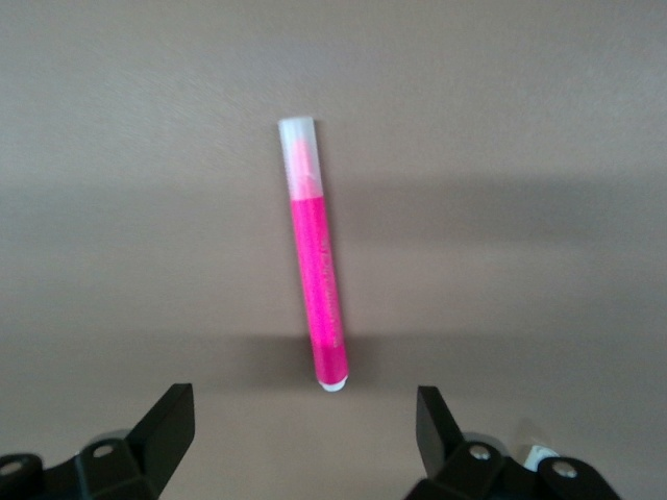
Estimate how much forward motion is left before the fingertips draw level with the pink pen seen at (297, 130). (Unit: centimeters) 2.7
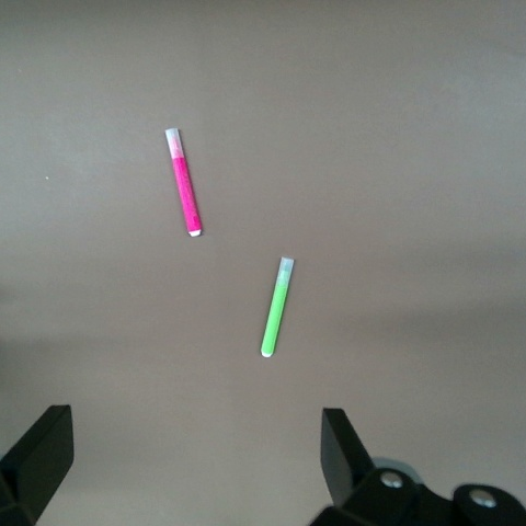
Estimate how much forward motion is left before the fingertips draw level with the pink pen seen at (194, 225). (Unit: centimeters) 37.5
